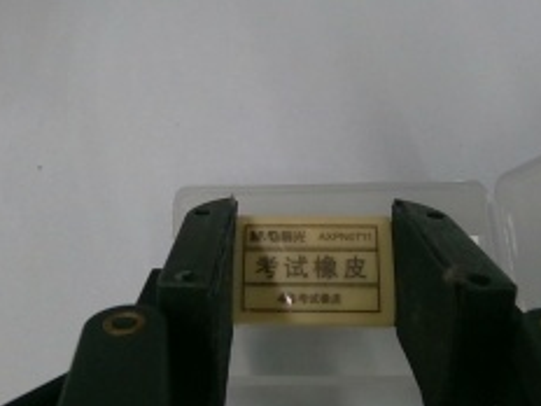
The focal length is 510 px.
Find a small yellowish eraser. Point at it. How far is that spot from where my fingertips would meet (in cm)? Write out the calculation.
Where the fingertips would meet: at (302, 232), depth ≈ 11.2 cm
Small yellowish eraser: at (313, 264), depth ≈ 8.7 cm
Forward = object depth − fingertip depth = 8.7 − 11.2 = -2.5 cm
Right of the fingertips ≈ 0.0 cm
Down from the fingertips ≈ 0.4 cm
Total distance = √(forward² + right² + down²) = √((-2.5)² + 0.0² + 0.4²) = 2.5 cm
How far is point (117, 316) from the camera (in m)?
0.07
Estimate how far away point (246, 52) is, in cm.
15.7
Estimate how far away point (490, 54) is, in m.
0.15
